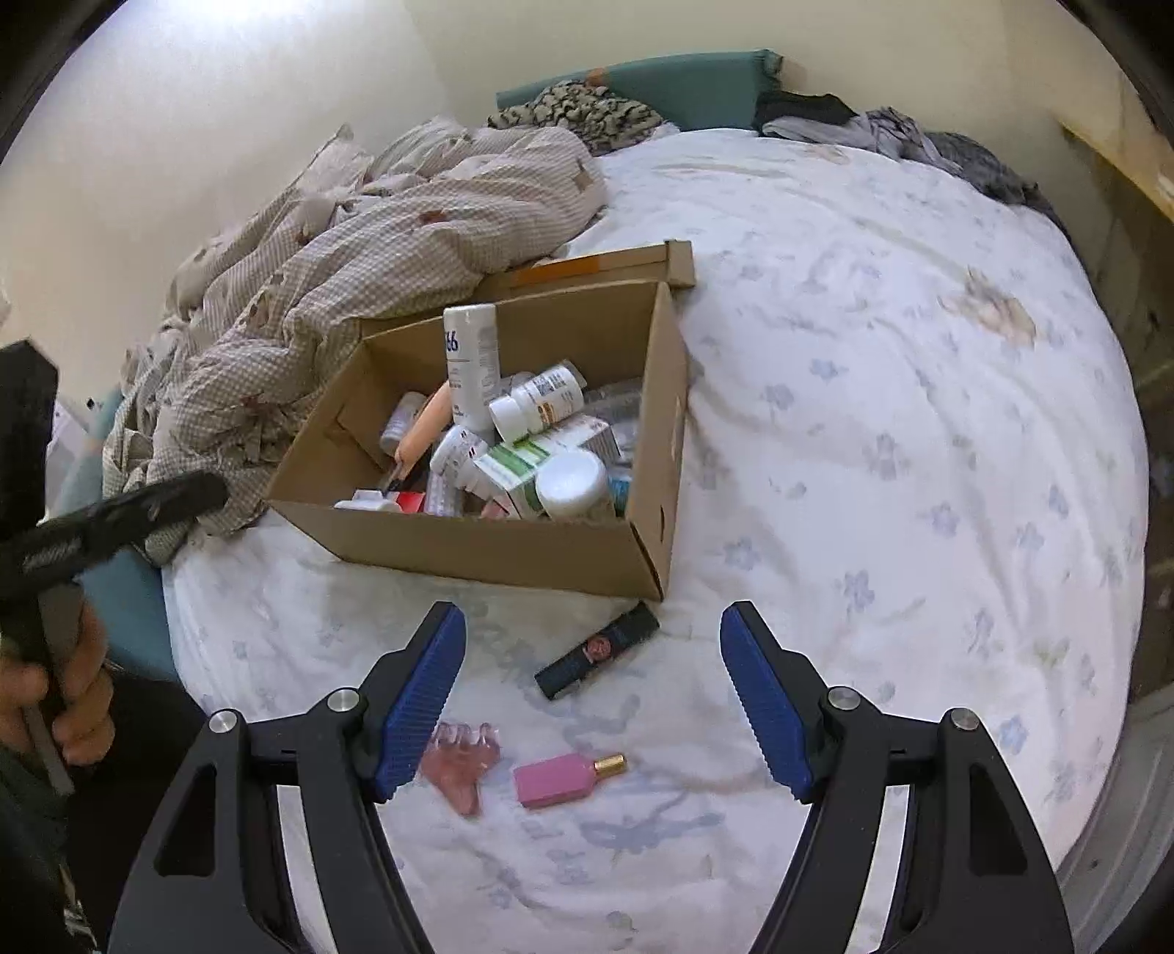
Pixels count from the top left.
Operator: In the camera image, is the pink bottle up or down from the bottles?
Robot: Down
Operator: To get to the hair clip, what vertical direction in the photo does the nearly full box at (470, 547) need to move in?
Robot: Down
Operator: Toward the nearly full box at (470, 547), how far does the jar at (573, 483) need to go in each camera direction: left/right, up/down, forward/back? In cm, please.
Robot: Left: 5.7cm, down: 3.5cm and forward: 0.8cm
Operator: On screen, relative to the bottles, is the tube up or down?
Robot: Down
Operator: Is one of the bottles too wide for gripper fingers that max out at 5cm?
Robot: Nope
